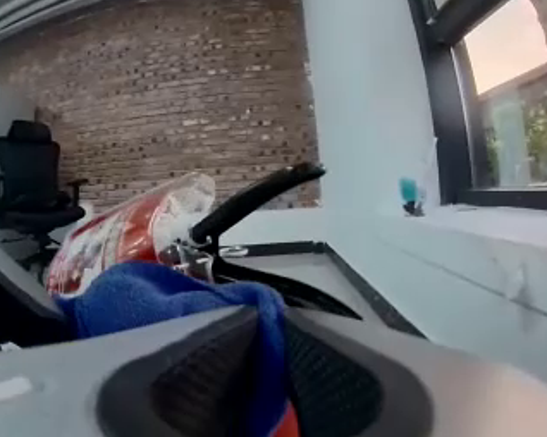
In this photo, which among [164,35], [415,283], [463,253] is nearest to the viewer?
[463,253]

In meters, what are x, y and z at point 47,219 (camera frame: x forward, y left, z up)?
(1.318, 1.398, -0.048)

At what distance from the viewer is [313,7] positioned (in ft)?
5.025

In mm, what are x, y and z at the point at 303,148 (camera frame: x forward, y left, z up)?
(1958, -236, 539)

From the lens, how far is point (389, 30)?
79.7cm

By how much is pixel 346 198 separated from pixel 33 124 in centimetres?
232.9

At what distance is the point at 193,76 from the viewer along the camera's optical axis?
1.885 meters

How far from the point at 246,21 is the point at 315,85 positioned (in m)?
0.861

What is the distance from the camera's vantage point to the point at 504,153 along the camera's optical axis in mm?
646

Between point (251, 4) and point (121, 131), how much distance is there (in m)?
1.604

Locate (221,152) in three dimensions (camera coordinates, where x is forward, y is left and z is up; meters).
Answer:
(1.960, 0.413, 0.514)

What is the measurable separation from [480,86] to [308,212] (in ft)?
4.698

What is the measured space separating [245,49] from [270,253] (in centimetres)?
168.1

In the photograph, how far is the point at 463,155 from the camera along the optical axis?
31.67 inches

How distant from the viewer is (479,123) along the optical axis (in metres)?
0.739

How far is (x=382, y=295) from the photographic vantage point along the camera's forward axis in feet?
2.874

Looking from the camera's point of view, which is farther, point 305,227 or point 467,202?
point 305,227

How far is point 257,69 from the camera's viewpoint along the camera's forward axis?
74.08 inches

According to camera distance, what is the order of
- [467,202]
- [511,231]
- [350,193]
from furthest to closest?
[350,193] > [467,202] > [511,231]

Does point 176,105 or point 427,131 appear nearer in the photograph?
point 427,131

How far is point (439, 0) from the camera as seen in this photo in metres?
0.677

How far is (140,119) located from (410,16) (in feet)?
6.678
